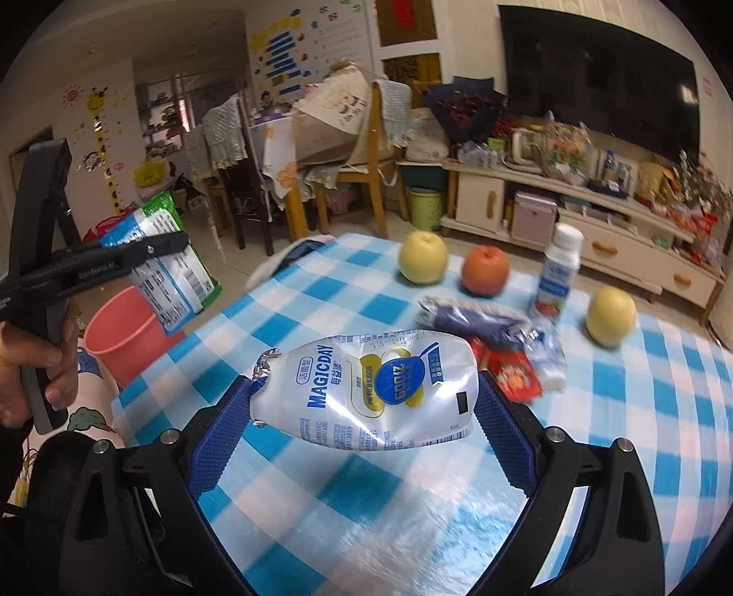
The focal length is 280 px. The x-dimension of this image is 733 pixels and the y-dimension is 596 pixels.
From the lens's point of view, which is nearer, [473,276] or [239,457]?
[239,457]

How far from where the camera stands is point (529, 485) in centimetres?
5.6

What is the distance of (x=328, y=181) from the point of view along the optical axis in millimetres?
1485

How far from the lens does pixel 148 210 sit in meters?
0.17

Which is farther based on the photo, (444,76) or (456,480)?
(444,76)

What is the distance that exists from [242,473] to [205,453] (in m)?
0.20

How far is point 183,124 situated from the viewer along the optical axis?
2.93 m

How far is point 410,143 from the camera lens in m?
1.47

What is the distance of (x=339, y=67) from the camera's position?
1.42 m

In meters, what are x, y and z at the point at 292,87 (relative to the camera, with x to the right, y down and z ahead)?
(-0.611, -1.839, 1.882)

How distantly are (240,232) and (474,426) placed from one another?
1.83 meters

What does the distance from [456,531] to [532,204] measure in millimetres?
1341

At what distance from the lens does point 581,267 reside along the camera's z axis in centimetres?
116.9

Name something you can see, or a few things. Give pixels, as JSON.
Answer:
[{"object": "crushed clear bottle", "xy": [367, 390]}, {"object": "worktop", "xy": [619, 413]}]

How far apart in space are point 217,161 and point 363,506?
1.65m

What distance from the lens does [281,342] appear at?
363 millimetres

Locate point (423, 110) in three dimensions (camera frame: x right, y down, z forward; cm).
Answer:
(36.8, -112.8, 137.5)

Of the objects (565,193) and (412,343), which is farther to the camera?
(565,193)
